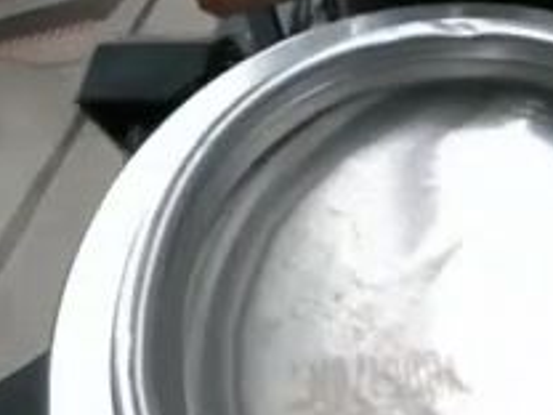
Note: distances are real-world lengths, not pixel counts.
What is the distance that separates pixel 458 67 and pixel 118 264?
4.3cm

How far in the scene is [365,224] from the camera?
90 mm

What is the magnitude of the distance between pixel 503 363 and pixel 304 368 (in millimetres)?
19

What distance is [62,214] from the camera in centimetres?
283.5

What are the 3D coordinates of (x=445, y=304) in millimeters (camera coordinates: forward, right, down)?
(85, 17, 10)

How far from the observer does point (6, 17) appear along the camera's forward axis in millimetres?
4824

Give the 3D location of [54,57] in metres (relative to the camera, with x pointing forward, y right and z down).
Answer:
(4.082, -1.049, -0.713)

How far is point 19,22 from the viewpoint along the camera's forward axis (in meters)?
4.667

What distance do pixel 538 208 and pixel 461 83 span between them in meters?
0.017

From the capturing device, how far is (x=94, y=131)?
10.738ft

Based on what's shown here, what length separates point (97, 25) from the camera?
4202mm

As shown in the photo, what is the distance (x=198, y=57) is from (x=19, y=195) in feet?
9.736

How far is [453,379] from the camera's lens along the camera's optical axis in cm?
8.1

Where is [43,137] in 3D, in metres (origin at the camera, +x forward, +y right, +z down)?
(3.379, -0.907, -0.277)

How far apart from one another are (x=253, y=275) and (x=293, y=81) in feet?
0.072

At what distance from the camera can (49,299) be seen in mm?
2459

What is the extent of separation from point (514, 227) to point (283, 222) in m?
0.024

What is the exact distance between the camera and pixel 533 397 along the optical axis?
79mm
